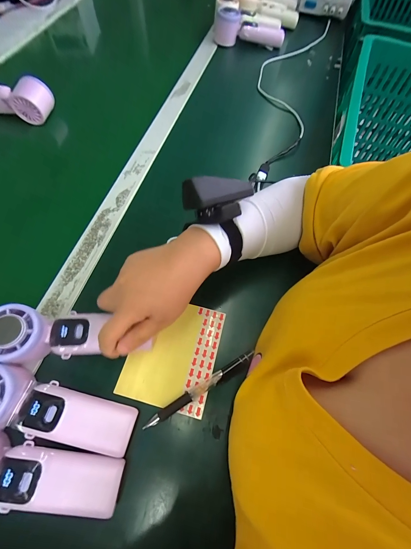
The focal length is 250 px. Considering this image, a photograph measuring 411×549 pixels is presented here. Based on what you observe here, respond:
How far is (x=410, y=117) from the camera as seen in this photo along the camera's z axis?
62.1 centimetres

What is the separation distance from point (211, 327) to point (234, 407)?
0.311 feet

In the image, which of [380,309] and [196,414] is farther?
[196,414]

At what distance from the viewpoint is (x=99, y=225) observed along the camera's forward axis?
36.5cm

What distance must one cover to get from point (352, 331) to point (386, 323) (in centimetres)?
2.4

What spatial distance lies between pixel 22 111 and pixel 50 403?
1.663 feet

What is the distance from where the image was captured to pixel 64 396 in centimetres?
23.9

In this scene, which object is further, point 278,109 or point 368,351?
point 278,109

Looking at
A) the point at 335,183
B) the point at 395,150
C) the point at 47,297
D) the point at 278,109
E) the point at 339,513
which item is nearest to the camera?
the point at 339,513

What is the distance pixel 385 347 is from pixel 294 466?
0.331 ft

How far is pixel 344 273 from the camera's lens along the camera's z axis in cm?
21.5

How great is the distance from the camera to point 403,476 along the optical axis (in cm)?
12.6

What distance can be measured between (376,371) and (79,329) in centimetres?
26.9

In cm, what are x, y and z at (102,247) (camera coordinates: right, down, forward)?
(-14.7, -3.8, 34.8)

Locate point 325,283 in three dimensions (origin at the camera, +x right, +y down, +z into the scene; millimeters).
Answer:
(110, 8, 227)

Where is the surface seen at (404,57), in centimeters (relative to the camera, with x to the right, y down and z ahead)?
(43.1, -47.0, 53.5)

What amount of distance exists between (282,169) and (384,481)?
440mm

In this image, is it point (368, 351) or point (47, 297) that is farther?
point (47, 297)

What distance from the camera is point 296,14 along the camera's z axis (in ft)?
2.20

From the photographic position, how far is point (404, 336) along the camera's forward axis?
0.539 feet

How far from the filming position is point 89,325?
26.5 centimetres

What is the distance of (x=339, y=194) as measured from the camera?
249mm

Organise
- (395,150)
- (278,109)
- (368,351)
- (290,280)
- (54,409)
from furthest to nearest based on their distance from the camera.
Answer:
(395,150)
(278,109)
(290,280)
(54,409)
(368,351)
